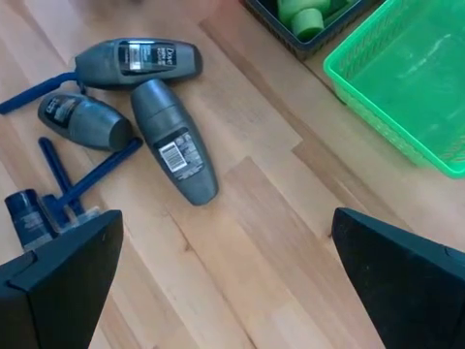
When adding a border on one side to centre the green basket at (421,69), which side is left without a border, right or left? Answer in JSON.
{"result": "left"}
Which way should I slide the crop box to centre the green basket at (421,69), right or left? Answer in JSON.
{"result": "right"}
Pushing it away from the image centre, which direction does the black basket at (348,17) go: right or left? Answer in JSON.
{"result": "right"}
